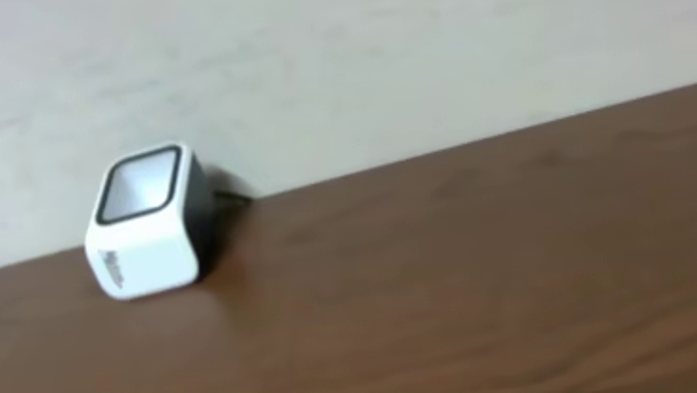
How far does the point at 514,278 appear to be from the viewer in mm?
388

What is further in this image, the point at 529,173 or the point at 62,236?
the point at 62,236

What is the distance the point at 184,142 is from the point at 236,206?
7.9cm

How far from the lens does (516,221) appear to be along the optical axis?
44.7cm

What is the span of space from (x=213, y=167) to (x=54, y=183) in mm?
164

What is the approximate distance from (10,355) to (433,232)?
1.173 ft

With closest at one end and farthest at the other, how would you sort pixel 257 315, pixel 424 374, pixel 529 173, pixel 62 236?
pixel 424 374
pixel 257 315
pixel 529 173
pixel 62 236

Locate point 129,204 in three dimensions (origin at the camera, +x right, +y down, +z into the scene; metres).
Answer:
(-0.180, 0.008, 0.538)

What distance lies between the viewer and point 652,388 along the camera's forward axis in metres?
0.277

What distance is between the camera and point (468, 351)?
0.345m

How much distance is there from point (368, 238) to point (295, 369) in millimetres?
143

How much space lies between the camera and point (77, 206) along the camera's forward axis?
677 mm

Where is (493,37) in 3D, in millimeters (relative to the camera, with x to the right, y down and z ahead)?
(132, -143, 563)

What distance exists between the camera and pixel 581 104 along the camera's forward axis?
1.907 ft

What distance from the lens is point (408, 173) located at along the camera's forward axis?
58.4 cm

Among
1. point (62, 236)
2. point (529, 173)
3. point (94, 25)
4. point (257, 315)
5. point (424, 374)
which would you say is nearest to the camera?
point (424, 374)

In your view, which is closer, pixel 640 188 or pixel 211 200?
pixel 640 188

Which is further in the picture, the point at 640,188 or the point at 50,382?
the point at 50,382

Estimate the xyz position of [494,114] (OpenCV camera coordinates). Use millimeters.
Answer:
(142, -79, 594)

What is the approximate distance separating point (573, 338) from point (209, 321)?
10.52 inches

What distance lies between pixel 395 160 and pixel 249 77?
0.158m

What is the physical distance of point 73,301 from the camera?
57.6cm

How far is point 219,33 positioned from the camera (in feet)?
1.918
